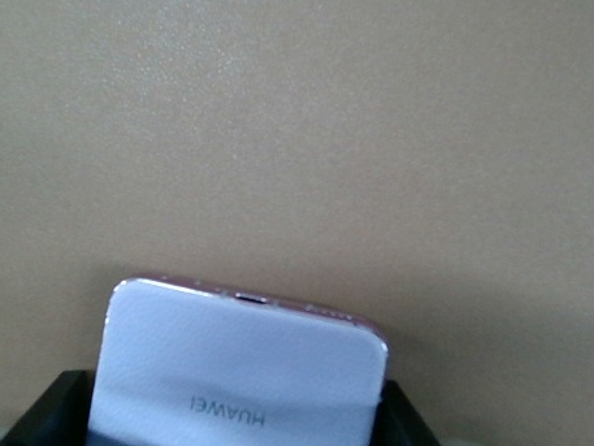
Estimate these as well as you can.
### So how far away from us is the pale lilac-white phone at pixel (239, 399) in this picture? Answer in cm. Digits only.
12.7

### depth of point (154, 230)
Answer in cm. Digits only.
14.5

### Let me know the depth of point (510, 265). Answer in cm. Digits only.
14.6

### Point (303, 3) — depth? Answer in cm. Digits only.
14.3

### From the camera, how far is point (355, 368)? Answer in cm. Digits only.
12.7

